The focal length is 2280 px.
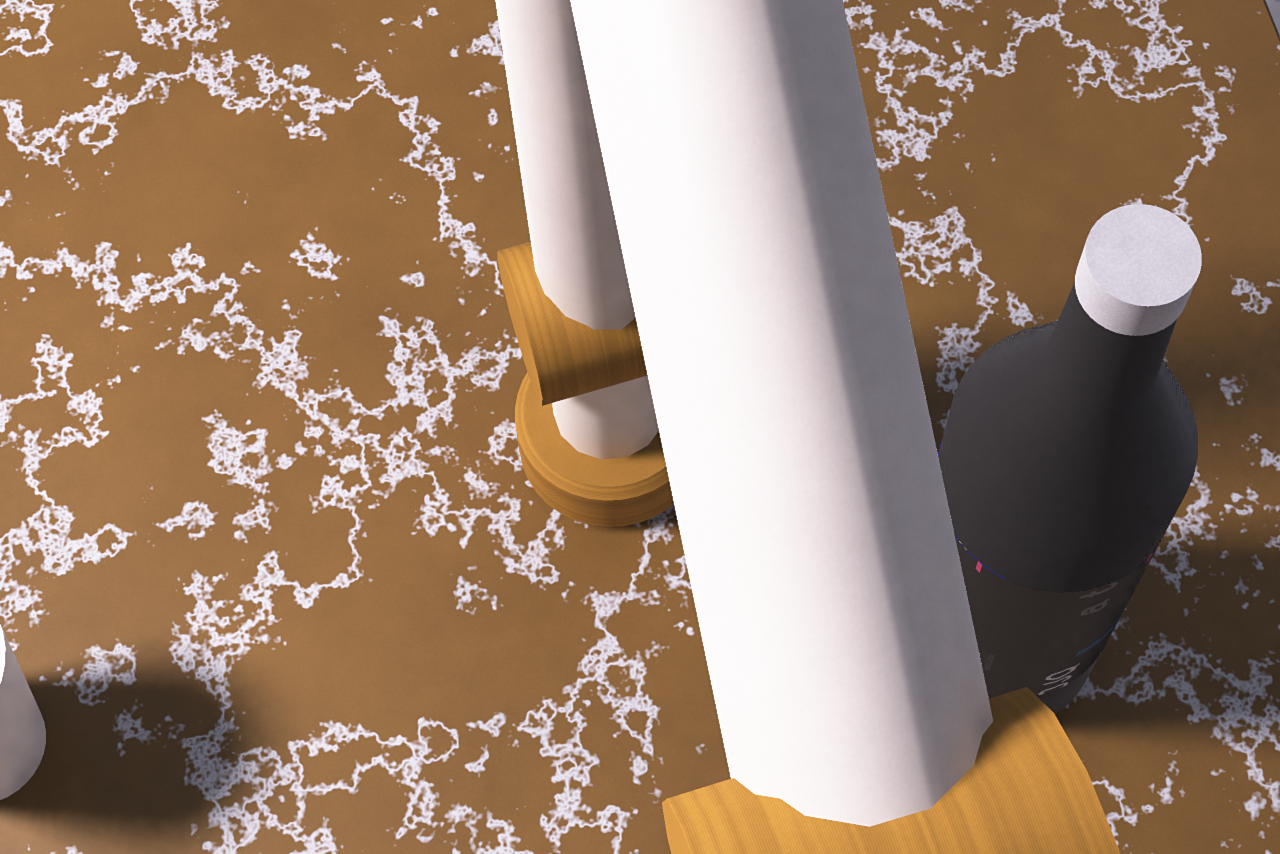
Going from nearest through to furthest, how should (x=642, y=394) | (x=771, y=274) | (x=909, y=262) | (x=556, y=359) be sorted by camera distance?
(x=771, y=274)
(x=556, y=359)
(x=642, y=394)
(x=909, y=262)

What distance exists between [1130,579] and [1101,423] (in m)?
0.097

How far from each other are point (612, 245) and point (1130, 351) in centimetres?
18.1

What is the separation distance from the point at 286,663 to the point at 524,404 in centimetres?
13.3

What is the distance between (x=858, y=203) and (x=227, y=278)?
2.037 feet

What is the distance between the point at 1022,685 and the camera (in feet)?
2.625

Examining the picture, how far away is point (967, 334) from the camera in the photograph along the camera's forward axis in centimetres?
91.7

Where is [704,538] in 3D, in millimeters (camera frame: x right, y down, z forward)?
(10, 17, 348)

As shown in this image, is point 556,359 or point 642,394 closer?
point 556,359

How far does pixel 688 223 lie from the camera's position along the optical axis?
0.342 metres

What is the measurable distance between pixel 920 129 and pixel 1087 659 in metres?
0.263

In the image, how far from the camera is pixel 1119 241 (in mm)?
592

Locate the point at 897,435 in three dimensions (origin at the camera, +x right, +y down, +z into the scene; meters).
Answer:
(0.039, 0.001, 0.344)

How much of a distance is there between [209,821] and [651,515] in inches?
7.93

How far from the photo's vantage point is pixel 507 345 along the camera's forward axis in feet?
3.012

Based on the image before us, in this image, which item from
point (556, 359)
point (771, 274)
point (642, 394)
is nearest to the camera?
point (771, 274)

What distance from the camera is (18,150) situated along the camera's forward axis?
95.9 cm

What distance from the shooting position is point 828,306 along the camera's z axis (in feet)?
1.116

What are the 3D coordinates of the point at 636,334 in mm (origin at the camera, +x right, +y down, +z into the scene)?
(-1, -31, 766)

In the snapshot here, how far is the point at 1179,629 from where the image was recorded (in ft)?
2.837

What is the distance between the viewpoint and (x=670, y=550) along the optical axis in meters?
0.881

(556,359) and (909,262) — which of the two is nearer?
(556,359)

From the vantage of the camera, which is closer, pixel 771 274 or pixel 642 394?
pixel 771 274
